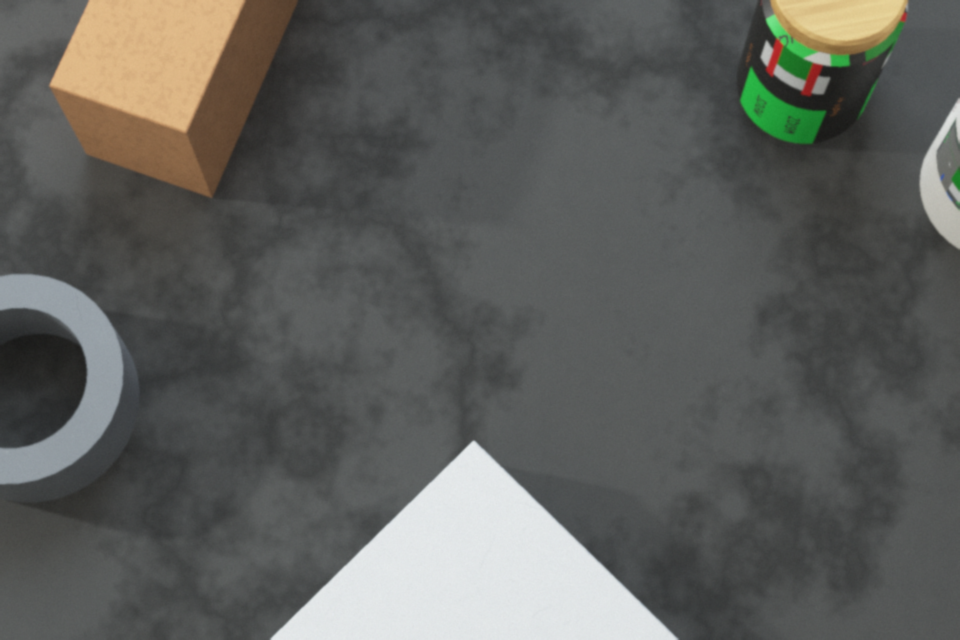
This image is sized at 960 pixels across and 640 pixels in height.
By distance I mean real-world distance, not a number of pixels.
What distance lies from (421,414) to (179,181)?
18.9cm

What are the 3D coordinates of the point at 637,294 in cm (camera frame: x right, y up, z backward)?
(8.7, 1.4, -103.7)

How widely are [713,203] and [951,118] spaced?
0.140 m

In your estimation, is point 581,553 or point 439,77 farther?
point 439,77

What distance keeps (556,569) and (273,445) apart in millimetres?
174

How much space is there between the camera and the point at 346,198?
1.055 metres

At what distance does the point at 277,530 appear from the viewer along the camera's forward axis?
1000mm

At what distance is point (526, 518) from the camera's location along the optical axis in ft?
3.130

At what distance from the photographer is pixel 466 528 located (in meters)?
0.953

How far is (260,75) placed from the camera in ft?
3.497

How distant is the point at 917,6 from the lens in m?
1.088

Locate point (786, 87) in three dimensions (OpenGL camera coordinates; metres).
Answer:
(0.163, 0.124, -0.998)

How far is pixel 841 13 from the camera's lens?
0.944m

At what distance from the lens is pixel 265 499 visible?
1.005 metres

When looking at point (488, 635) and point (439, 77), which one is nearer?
point (488, 635)

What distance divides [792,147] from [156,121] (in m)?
0.357

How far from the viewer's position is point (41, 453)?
96.3cm

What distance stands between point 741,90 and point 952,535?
0.890 ft

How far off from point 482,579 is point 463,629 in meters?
0.027

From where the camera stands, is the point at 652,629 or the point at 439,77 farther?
the point at 439,77

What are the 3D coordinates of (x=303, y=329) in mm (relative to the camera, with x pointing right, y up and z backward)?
(-97, -5, -1032)
